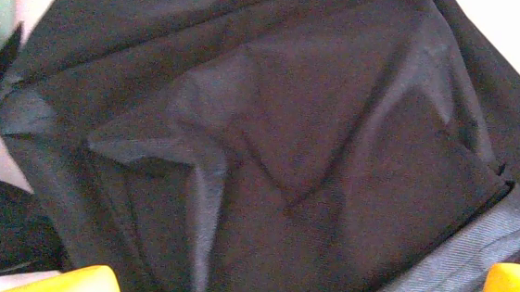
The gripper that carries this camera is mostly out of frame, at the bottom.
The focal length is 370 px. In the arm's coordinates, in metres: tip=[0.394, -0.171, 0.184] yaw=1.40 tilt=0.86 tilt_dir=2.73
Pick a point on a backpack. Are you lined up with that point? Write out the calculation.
Backpack: at (278, 131)
Going straight down, the gripper lands at: (252, 284)
Error right in the picture ≈ 0.012 m
Error up in the picture ≈ 0.081 m
Picture right, in the arm's axes = (cos(yaw), sin(yaw)) = (cos(1.40), sin(1.40)) = (0.170, 0.985)
Picture up, in the arm's axes = (-sin(yaw), cos(yaw)) = (-0.985, 0.170)
Move = error right × picture right + error up × picture up = 0.012 × (0.170, 0.985) + 0.081 × (-0.985, 0.170) = (-0.078, 0.026) m
Goal = tip + move = (0.394, -0.171) + (-0.078, 0.026) = (0.316, -0.145) m
Distance to move = √((-0.078)² + 0.026²) = 0.082 m
Lined up (within 0.02 m)? 0.082 ≥ 0.02, so no
